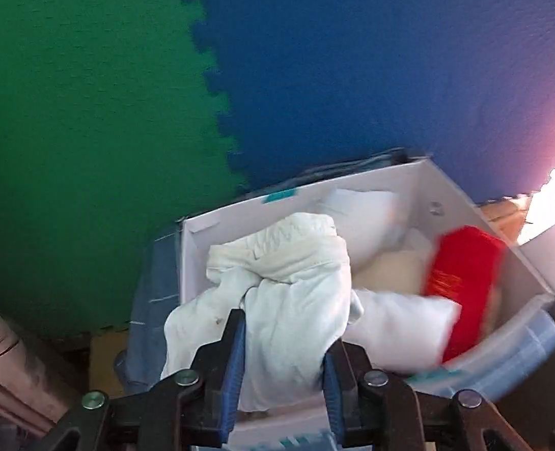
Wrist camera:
Say whether pixel x=385, y=74 sits closer to the lens than pixel x=55, y=273 does.

yes

Estimate the distance that separates pixel x=385, y=74 and pixel x=99, y=146. [millimeters]

424 millimetres

Looking at this photo, what's the depth of pixel x=250, y=158? [millimeters]

470 millimetres

Of the two, pixel x=99, y=146 and pixel x=431, y=291, which one is farther back?

pixel x=99, y=146

Depth of pixel x=129, y=131 from the viewer? [millimeters]

390 millimetres

